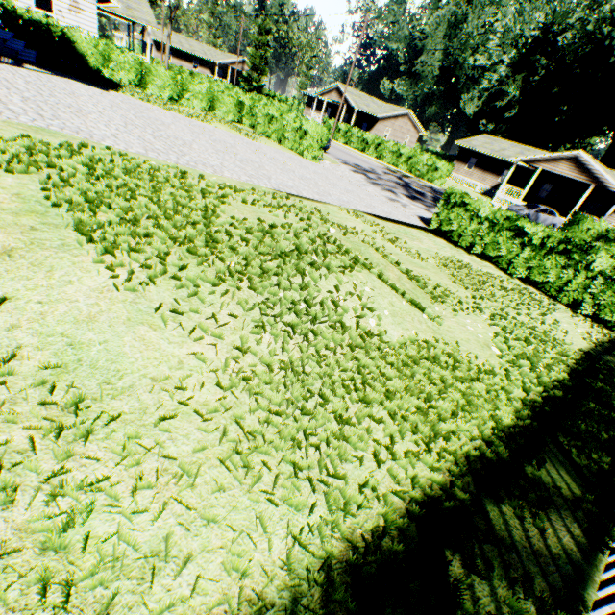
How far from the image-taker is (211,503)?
1.61 metres

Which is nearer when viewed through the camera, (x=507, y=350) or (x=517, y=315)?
(x=507, y=350)

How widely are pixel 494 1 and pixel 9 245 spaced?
4117 inches

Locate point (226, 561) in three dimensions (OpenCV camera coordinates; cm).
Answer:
(-37, 116, 140)

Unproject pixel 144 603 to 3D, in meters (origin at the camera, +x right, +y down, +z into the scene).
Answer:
(-0.62, 1.13, 1.17)

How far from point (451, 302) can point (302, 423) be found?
4.90 m

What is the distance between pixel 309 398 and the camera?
2.33m

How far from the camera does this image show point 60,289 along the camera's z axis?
2.14 metres

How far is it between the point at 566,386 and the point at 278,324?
14.1ft

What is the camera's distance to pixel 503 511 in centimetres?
218

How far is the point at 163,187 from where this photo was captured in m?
4.07

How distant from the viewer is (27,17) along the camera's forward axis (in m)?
16.2

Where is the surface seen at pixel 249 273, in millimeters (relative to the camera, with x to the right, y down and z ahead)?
(-547, -321, 2893)

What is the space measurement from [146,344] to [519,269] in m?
12.0

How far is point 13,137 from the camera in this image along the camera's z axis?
3869mm

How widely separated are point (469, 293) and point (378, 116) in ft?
156

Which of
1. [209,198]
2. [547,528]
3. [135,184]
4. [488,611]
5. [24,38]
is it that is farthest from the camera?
[24,38]

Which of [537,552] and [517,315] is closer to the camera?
[537,552]

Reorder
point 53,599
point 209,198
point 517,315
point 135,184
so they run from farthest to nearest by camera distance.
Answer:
point 517,315 → point 209,198 → point 135,184 → point 53,599

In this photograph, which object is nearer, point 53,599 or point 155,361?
point 53,599

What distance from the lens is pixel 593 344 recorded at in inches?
307

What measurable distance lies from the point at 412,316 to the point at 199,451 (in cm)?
320

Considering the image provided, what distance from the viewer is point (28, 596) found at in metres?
1.17
